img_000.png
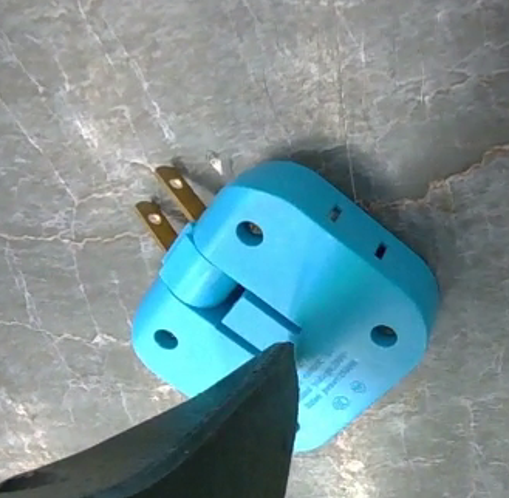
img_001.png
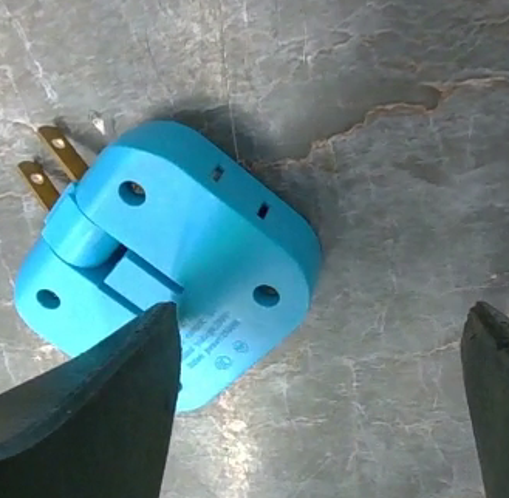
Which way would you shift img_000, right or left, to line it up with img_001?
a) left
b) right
a
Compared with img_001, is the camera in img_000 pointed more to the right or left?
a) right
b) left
b
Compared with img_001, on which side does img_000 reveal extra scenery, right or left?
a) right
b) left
b
